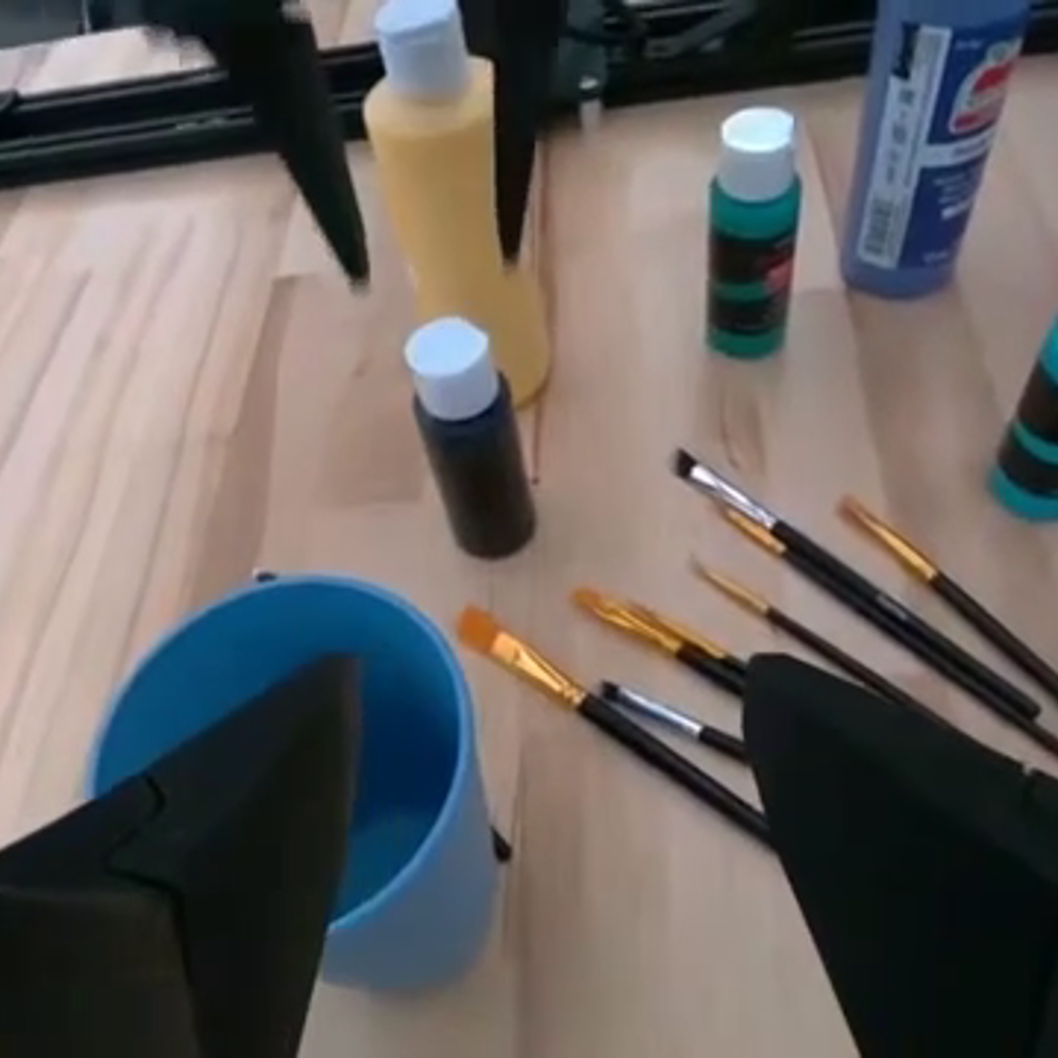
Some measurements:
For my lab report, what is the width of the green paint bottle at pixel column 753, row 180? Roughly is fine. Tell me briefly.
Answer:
Close to 31 millimeters.
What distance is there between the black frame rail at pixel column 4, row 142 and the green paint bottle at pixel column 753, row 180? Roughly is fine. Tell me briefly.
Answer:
Around 499 millimeters, point to point.
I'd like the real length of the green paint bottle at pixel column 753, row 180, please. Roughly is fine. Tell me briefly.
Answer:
Probably 99 millimeters.
